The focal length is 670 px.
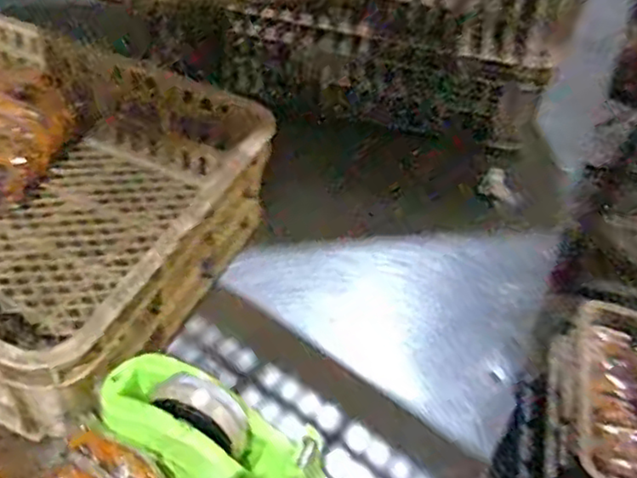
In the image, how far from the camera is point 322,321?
0.738 meters

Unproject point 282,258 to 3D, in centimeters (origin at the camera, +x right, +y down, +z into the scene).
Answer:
(-4.7, 2.5, 83.4)

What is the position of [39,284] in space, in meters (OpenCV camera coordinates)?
(-0.307, 0.050, 0.706)

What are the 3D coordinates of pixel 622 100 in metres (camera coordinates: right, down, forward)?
(0.590, -0.266, 1.420)

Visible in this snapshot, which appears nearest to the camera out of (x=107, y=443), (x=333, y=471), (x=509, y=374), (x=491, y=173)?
(x=107, y=443)

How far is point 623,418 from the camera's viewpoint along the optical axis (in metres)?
1.289

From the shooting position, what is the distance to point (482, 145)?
0.998 m

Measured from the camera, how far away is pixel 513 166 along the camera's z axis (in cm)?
100.7

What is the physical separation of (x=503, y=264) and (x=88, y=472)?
0.584 m

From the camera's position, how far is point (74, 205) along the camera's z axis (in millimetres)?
809

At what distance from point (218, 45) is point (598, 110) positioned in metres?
0.929

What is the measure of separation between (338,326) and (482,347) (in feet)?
0.526

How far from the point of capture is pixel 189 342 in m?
0.693

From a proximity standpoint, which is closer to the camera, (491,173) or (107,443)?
(107,443)

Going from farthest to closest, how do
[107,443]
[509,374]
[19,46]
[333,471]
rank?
[19,46] → [509,374] → [333,471] → [107,443]

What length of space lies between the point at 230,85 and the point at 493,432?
620 millimetres

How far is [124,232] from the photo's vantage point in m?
0.782

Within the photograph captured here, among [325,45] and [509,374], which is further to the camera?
[325,45]

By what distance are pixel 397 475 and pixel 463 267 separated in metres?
0.295

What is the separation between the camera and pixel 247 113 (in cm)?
78.2

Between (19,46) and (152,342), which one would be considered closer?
(152,342)

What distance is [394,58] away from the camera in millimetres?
970

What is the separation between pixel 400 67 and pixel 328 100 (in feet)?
0.379
